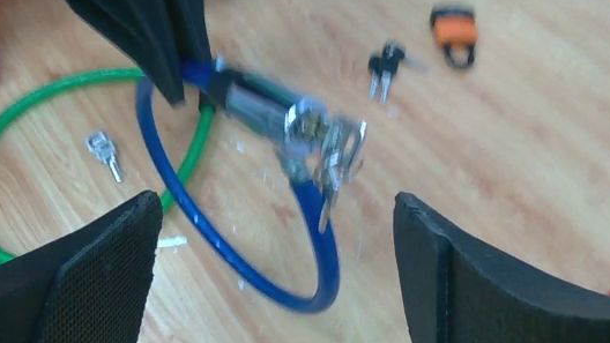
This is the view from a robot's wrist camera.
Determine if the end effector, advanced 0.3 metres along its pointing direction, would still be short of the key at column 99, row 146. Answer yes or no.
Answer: No.
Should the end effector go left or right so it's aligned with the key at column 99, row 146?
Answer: Horizontally, the key at column 99, row 146 is offset from the gripper to the left.
